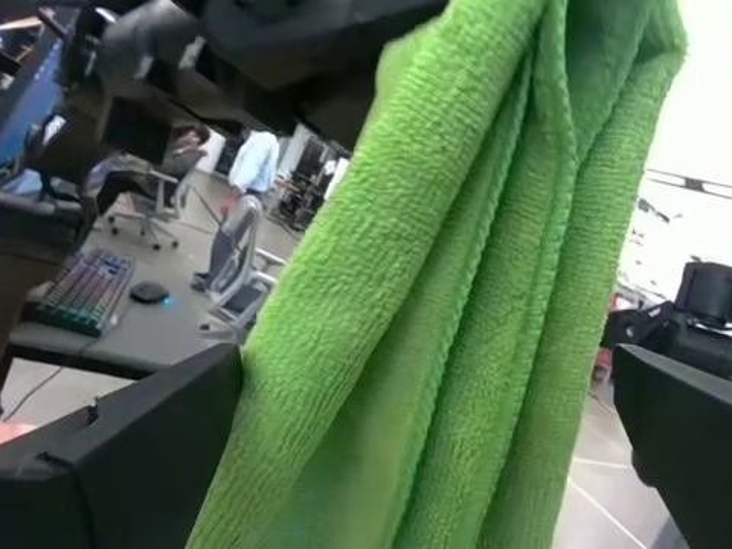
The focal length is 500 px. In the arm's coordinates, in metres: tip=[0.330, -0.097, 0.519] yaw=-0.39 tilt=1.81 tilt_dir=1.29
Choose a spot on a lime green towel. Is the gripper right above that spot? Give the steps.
Lime green towel: at (455, 307)
Where the gripper would land: (428, 365)
Error right in the picture ≈ 0.001 m
Error up in the picture ≈ 0.001 m
Picture right, in the arm's axes = (cos(yaw), sin(yaw)) = (cos(-0.39), sin(-0.39)) = (0.925, -0.380)
Picture up, in the arm's axes = (-sin(yaw), cos(yaw)) = (0.380, 0.925)
Move = error right * picture right + error up * picture up = 0.001 * (0.925, -0.380) + 0.001 * (0.380, 0.925) = (0.001, 0.001) m
Target = tip + move = (0.330, -0.097) + (0.001, 0.001) = (0.331, -0.096) m
Length of the move = sqrt(0.001^2 + 0.001^2) = 0.001 m
Lined up (within 0.02 m)? 0.001 < 0.02, so yes
